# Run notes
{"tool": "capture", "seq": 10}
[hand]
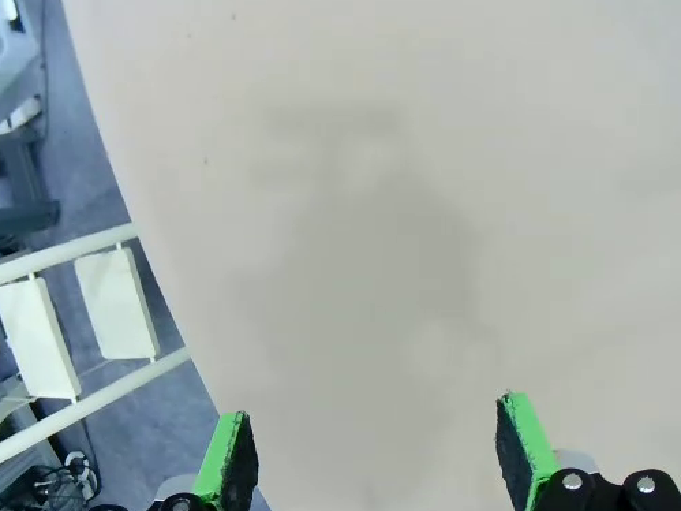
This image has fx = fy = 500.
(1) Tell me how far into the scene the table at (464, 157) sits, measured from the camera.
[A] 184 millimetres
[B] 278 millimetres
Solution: B
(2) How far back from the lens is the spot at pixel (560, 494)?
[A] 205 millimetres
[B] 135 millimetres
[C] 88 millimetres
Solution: C
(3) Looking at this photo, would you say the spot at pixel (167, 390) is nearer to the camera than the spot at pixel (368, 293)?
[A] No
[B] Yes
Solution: A
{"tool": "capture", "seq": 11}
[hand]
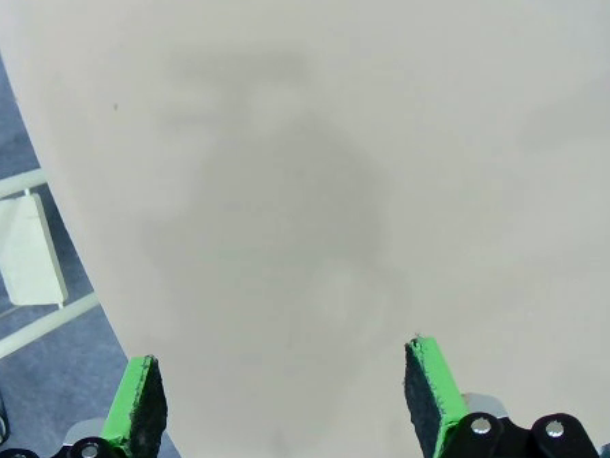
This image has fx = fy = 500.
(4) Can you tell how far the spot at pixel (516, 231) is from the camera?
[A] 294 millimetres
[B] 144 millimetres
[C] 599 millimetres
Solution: A
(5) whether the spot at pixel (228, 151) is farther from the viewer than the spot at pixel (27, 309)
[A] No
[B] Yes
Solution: A
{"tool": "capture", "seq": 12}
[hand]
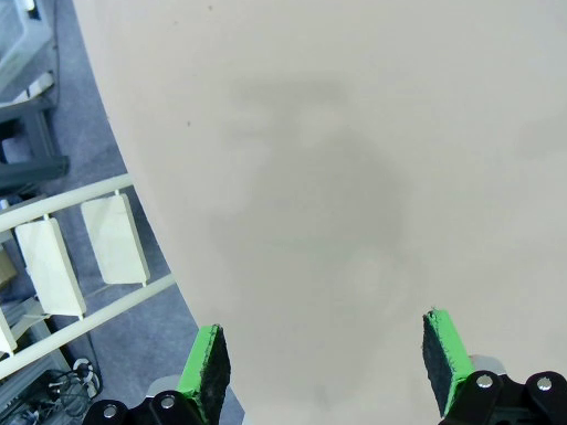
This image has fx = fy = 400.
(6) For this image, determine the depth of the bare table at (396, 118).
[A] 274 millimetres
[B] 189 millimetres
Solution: A
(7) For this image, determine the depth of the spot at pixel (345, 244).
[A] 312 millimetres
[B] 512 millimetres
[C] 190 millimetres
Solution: A
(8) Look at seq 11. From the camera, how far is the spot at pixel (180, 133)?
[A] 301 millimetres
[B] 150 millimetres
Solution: A
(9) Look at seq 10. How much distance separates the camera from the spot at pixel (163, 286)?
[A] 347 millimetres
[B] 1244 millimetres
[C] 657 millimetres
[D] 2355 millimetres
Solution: A
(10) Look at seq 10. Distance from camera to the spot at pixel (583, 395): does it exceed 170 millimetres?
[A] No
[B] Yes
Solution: B
